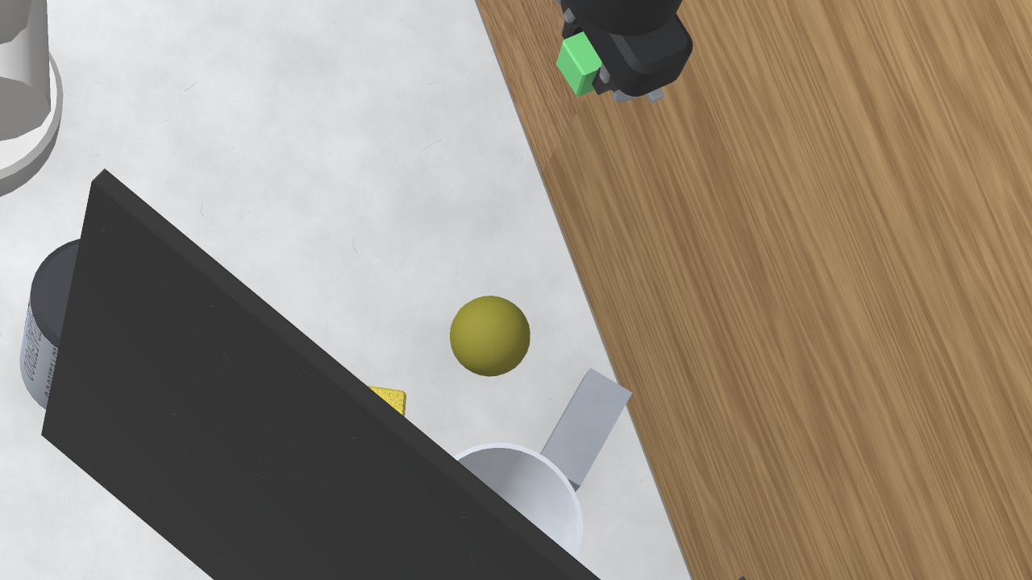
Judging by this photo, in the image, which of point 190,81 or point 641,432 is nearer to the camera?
point 190,81

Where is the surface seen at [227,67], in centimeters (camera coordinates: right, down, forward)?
(-18.1, -14.0, 157.9)

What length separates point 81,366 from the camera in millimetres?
1188

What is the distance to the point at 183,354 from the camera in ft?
3.581

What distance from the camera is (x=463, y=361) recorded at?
4.965 ft

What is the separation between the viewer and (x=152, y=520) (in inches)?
50.78

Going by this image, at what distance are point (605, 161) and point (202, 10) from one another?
88.5cm

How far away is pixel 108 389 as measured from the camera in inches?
46.72

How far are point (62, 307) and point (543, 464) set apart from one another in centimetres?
28.0

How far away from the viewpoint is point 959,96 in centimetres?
178.8

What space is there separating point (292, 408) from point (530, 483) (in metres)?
0.396

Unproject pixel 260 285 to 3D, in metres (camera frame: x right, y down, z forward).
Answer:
(-0.155, -0.003, 1.528)

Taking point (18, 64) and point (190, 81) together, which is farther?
point (190, 81)

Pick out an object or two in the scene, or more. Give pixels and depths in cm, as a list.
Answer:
- ball (489, 336): 150.0 cm

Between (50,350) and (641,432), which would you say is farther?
(641,432)

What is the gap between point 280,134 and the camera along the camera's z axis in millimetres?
1570

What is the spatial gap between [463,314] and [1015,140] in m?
0.451

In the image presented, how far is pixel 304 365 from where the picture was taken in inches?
39.97
